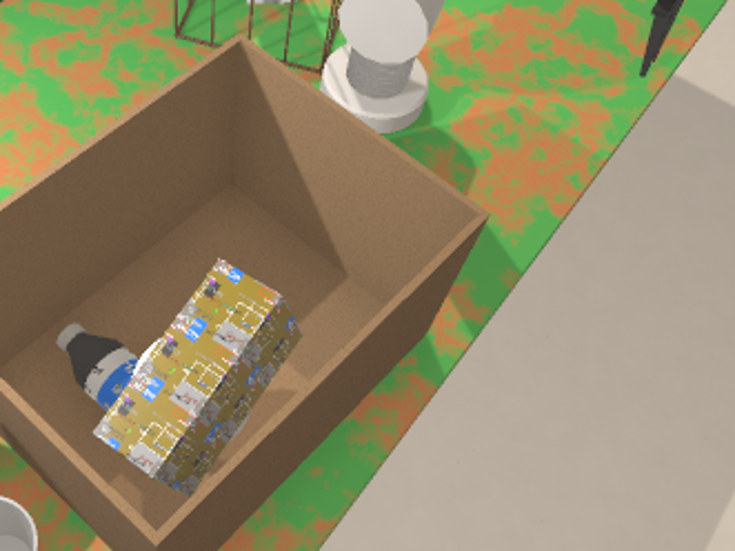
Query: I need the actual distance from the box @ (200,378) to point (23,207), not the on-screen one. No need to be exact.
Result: roughly 224 millimeters
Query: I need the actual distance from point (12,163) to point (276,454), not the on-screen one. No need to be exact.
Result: roughly 524 millimeters
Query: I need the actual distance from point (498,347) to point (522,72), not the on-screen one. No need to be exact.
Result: roughly 644 millimeters
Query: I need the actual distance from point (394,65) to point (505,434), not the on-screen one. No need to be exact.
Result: roughly 808 millimeters
